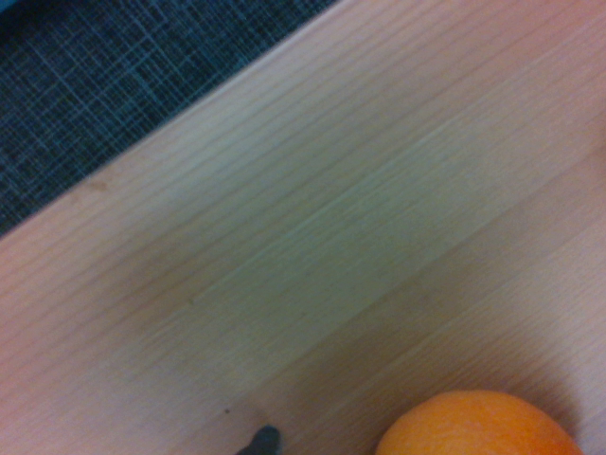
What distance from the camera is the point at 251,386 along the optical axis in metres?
0.13

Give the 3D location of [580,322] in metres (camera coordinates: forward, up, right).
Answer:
(0.134, -0.023, 0.064)

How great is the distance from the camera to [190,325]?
0.13m

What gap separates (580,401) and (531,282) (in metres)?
0.03

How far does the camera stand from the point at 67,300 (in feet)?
0.41

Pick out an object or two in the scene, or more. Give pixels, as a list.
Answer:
- tangerine (478,425)

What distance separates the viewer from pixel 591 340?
0.440ft

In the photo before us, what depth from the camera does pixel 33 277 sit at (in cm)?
12.3

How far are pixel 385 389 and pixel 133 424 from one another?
5.6 cm

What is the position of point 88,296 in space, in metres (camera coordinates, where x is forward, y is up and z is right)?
(0.124, -0.016, -0.046)

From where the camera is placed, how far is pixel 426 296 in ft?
0.43

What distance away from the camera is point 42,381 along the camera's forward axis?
0.12m

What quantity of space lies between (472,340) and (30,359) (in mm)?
97

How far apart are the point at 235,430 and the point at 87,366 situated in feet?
0.12

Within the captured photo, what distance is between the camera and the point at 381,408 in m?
0.13
